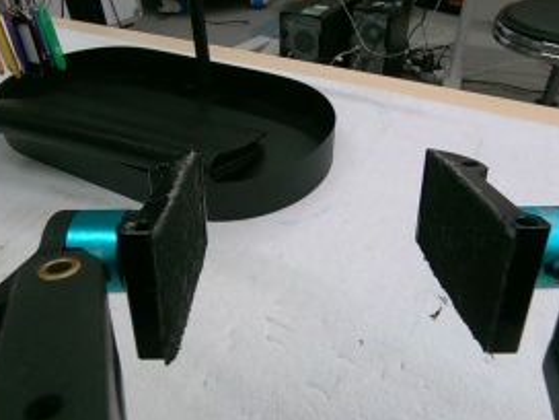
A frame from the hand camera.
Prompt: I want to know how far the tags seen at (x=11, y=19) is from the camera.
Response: The estimated depth of the tags seen at (x=11, y=19) from the camera is 30.9 cm.

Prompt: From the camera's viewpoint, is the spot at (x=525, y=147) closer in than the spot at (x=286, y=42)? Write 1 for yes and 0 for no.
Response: 1

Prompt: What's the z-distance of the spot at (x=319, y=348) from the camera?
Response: The scene depth at the spot at (x=319, y=348) is 20.6 cm.

